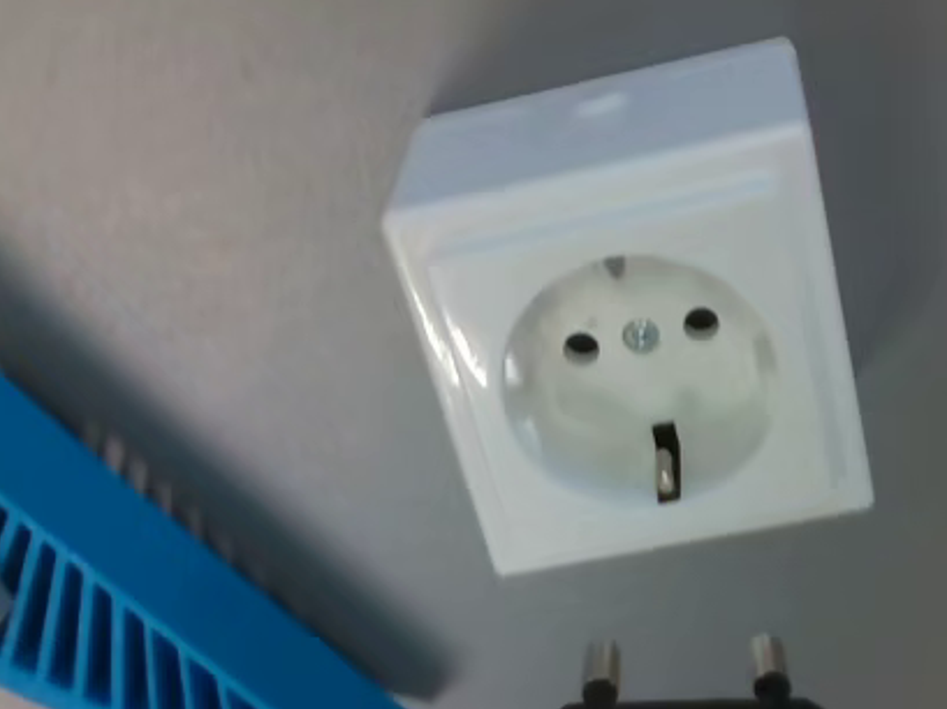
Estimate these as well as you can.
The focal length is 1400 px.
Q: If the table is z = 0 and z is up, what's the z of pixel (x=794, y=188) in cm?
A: Its height is 4.9 cm.
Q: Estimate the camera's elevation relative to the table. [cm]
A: It's 23.3 cm up.
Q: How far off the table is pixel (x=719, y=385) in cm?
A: It's 3.6 cm up.
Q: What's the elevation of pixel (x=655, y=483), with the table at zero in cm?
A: It's 4.6 cm up.
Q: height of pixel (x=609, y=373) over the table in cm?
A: Its height is 3.4 cm.
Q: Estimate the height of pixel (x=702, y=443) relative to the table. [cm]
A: It's 4.0 cm up.
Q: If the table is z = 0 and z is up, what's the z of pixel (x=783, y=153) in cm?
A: It's 4.8 cm up.
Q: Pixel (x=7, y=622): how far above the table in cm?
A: It's 3.3 cm up.
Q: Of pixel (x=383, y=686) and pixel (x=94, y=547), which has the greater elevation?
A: Pixel (x=94, y=547) is higher.
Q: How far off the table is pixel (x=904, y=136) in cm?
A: Its height is 0.0 cm.
